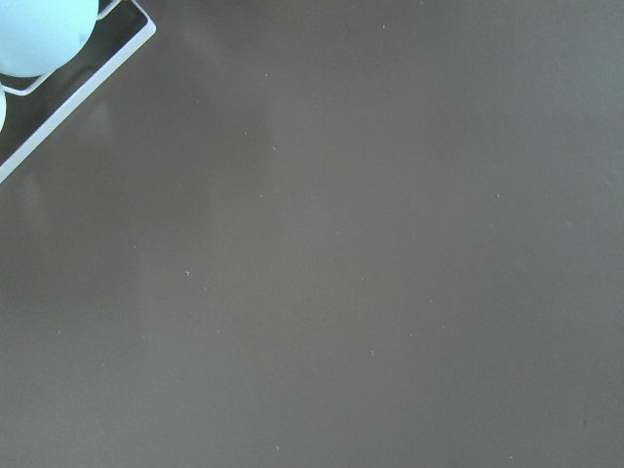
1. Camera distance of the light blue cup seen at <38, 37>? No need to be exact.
About 21cm.
